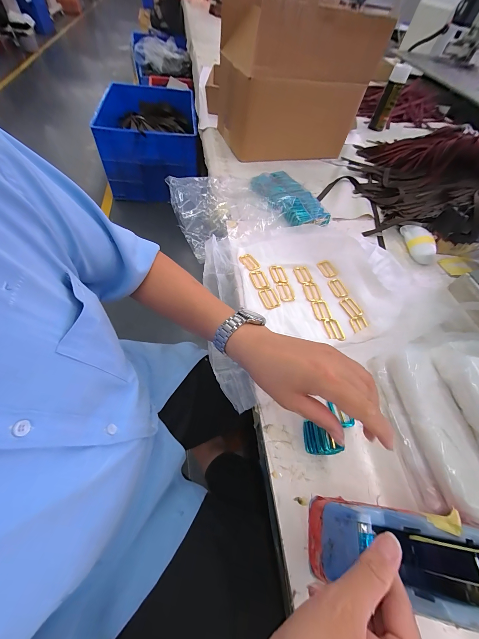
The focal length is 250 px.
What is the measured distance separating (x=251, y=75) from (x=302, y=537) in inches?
36.55

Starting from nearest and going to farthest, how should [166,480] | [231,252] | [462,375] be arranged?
1. [462,375]
2. [166,480]
3. [231,252]

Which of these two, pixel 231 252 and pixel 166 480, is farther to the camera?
pixel 231 252

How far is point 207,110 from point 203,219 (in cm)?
69.9

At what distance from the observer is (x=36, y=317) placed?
7.34 inches

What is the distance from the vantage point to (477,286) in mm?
493

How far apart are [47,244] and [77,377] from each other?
117 millimetres

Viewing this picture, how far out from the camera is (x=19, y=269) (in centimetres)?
17.9

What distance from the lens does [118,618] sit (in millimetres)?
274

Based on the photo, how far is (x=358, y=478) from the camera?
0.33 m

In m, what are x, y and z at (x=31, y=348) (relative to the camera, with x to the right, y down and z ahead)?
(-0.152, 0.021, 0.181)

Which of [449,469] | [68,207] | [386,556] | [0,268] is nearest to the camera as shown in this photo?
[0,268]

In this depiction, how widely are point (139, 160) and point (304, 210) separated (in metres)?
1.54

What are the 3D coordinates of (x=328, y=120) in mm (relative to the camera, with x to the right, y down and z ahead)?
(260, -584, 725)

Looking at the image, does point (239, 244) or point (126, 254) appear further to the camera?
point (239, 244)

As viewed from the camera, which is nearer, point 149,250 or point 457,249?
point 149,250

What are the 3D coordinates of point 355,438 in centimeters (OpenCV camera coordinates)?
(16.5, 16.9, 35.1)

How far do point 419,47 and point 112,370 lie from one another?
2.34 metres

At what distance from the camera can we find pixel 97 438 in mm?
237

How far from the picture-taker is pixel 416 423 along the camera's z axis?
0.33m

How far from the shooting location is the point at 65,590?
0.20 m

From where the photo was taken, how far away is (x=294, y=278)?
51.7cm

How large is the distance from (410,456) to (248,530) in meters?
0.26
